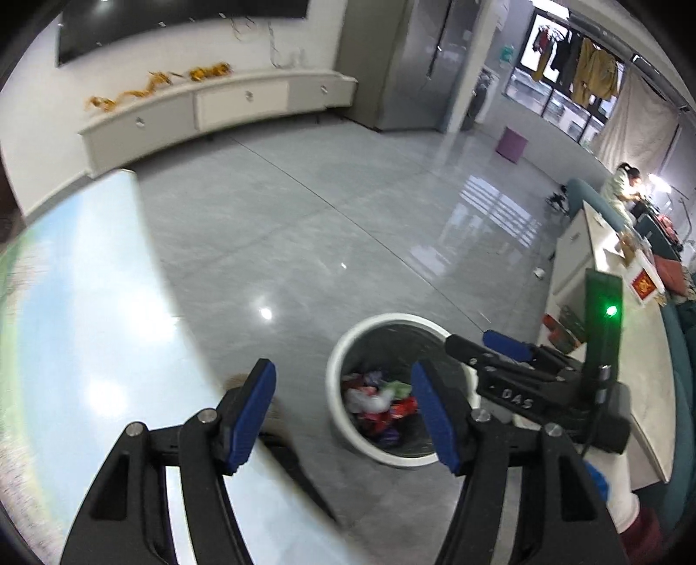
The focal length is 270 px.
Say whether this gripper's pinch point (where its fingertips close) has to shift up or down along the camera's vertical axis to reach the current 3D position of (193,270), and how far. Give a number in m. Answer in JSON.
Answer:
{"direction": "up", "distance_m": 0.103}

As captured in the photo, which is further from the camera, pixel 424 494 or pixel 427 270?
pixel 427 270

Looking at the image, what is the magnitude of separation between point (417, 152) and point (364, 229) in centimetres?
110.3

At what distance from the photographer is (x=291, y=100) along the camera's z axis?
1.369 metres

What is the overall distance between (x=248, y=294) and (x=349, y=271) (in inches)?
12.73

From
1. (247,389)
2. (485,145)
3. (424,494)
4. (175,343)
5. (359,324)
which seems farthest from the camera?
(485,145)

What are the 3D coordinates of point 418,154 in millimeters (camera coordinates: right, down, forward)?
(520, -967, 1638)

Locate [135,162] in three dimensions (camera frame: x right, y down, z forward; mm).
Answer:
(-1234, -770, 1074)

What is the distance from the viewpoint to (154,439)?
2.49 inches

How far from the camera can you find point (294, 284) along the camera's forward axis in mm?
782

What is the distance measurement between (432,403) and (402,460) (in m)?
0.283

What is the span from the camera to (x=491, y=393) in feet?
0.497

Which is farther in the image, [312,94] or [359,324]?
[312,94]

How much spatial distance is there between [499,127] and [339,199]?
11.091 feet

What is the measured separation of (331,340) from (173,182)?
1.061 m

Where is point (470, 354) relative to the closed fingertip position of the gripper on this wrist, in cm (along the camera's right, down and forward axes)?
(10.1, 1.5, 6.2)

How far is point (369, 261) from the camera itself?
897 mm

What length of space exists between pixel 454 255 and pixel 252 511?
42.41 inches

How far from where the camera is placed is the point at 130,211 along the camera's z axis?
0.217 m

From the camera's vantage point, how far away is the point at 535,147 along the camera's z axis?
100.76 inches

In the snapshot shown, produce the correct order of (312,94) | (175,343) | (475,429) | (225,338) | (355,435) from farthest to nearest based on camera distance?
(312,94)
(225,338)
(355,435)
(175,343)
(475,429)

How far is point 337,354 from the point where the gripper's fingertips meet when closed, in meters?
0.261

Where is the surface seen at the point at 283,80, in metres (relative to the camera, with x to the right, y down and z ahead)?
(-0.367, -1.293, 1.216)

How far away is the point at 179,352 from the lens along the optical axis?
0.151m

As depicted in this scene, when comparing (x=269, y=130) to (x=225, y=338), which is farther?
(x=269, y=130)

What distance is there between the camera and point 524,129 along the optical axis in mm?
2521

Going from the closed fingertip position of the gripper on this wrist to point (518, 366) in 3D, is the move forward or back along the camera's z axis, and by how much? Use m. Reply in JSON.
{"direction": "forward", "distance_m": 0.022}
